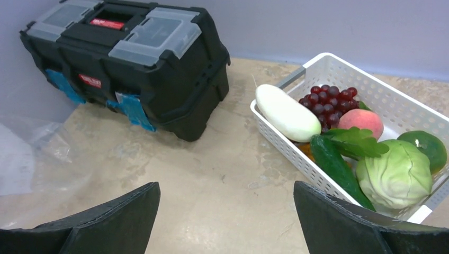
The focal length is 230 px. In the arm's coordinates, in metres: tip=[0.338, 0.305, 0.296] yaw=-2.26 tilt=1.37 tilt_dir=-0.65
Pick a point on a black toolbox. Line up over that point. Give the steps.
Black toolbox: at (132, 59)
Spot straight below the gripper: (259, 252)
Gap right in the picture ≈ -0.159 m
Gap up in the picture ≈ 0.246 m
Picture right, in the arm's axes = (cos(yaw), sin(yaw)) = (cos(-2.26), sin(-2.26)) = (-0.636, -0.772)
Picture up, in the arm's axes = (-sin(yaw), cos(yaw)) = (0.772, -0.636)
Move = gap right × picture right + gap up × picture up = -0.159 × (-0.636, -0.772) + 0.246 × (0.772, -0.636) = (0.291, -0.034) m
Goal = tip + move = (0.338, 0.305) + (0.291, -0.034) = (0.629, 0.271) m
Distance to move = √(0.291² + (-0.034)²) = 0.293 m
Lined up before moving (within 0.02 m)? 0.293 ≥ 0.02, so no
